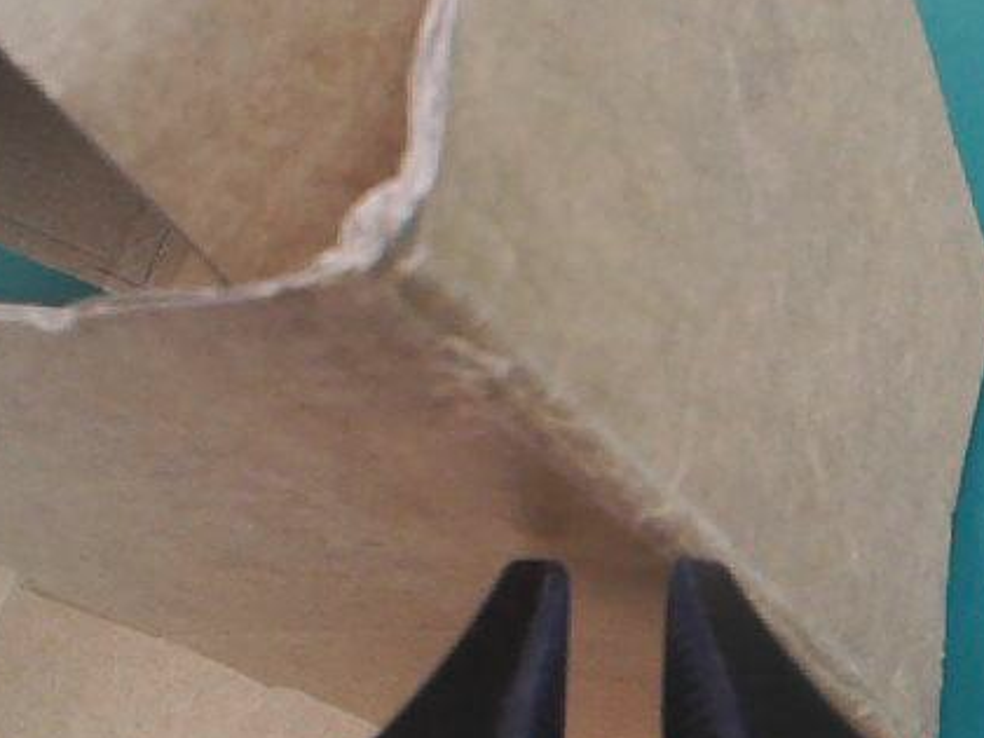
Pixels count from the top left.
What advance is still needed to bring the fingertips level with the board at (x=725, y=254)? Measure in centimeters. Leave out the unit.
2

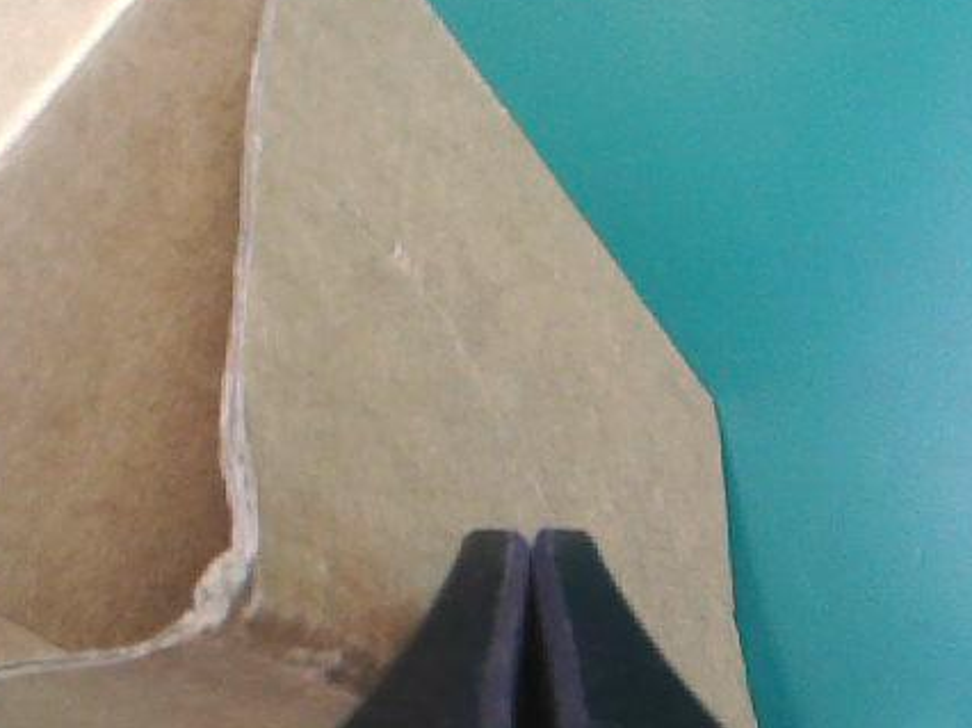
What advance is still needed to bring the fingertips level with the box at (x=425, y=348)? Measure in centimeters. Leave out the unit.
3

